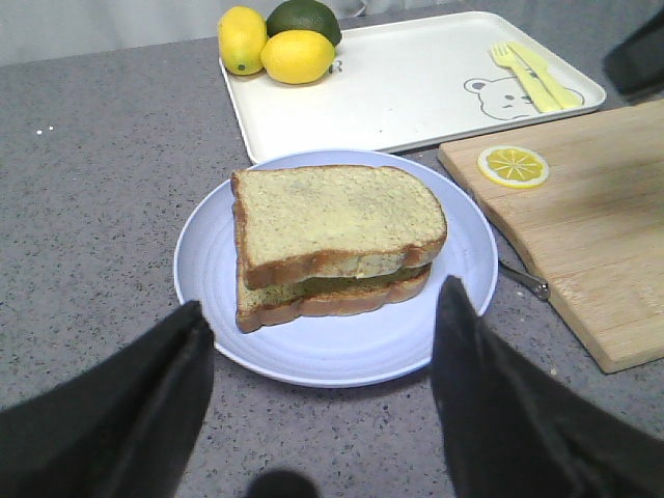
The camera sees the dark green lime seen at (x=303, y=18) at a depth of fifty-eight centimetres.
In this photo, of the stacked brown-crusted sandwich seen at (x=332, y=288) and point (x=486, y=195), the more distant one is point (x=486, y=195).
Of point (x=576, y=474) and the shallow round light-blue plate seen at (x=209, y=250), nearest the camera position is point (x=576, y=474).
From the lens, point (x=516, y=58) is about sixty-one centimetres away.
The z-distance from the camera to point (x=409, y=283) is thirty-four centimetres.
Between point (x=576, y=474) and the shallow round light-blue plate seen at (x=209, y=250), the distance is thirty-four centimetres.
